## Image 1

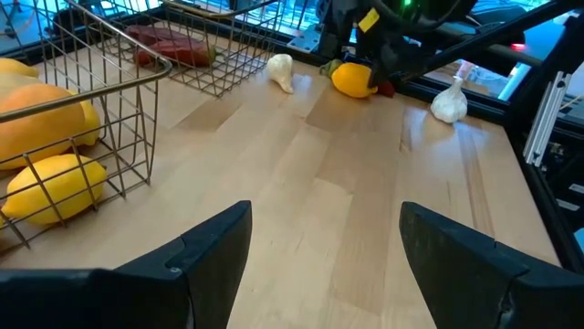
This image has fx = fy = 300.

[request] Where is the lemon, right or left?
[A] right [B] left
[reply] B
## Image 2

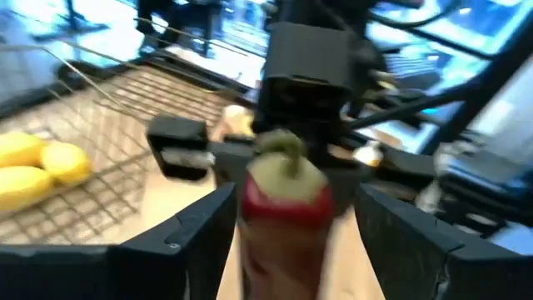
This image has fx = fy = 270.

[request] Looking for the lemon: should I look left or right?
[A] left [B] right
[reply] A
